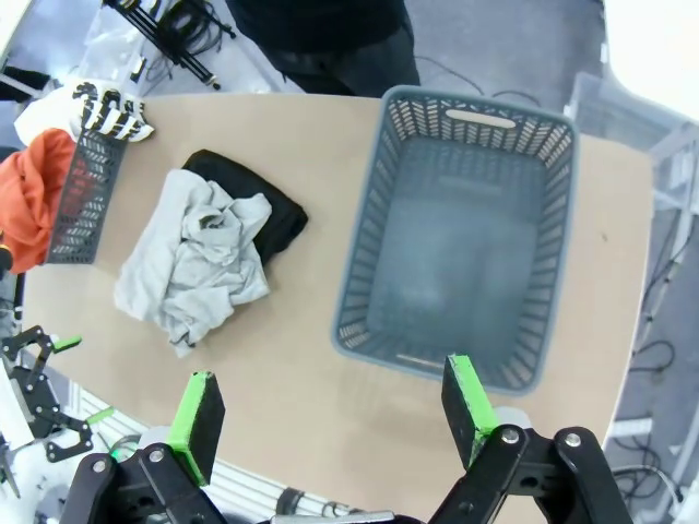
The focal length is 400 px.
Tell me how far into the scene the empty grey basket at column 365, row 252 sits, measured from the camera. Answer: The camera is 463 mm from the empty grey basket at column 365, row 252.
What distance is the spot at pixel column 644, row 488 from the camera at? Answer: It's roughly 1113 mm from the lens.
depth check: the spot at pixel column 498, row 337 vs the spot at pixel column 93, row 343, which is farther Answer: Farther: the spot at pixel column 93, row 343
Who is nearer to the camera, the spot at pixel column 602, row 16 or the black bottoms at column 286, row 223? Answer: The black bottoms at column 286, row 223, I think.
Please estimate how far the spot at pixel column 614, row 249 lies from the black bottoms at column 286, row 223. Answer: ~451 mm
